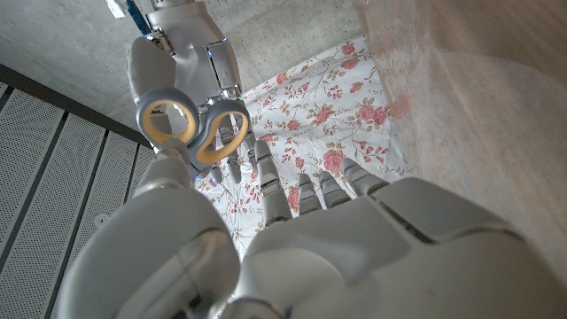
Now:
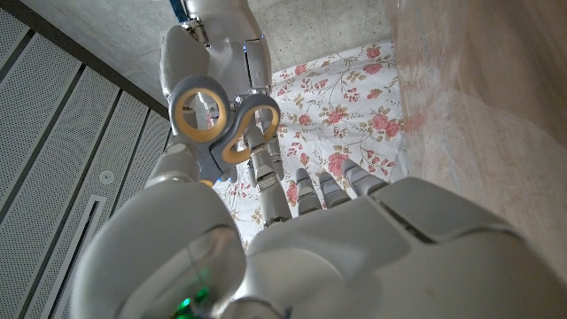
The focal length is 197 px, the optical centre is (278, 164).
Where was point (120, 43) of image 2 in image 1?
[100, 85]
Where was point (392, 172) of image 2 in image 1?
[388, 158]
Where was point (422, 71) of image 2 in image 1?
[397, 55]
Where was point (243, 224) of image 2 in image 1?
[246, 239]
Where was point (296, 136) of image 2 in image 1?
[287, 141]
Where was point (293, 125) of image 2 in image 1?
[283, 132]
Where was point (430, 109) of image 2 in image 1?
[412, 86]
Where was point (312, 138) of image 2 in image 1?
[304, 141]
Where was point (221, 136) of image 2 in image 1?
moved
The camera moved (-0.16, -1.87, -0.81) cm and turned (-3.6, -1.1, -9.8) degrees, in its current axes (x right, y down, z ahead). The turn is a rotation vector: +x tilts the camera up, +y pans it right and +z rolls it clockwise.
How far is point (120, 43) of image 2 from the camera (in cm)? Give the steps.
Match in image 1: (100, 85)
Lens distortion: small, but non-square pixels can throw off triangulation
Depth ~ 107.4 cm
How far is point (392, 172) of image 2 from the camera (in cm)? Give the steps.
Match in image 1: (388, 158)
Lens distortion: small
Corrected for the turn = (388, 158) rotated by (3.6, 1.1, 9.8) degrees = (394, 165)
Shift in y = 165 - 172 = -7 px, too small to triangulate
Depth ~ 61.2 cm
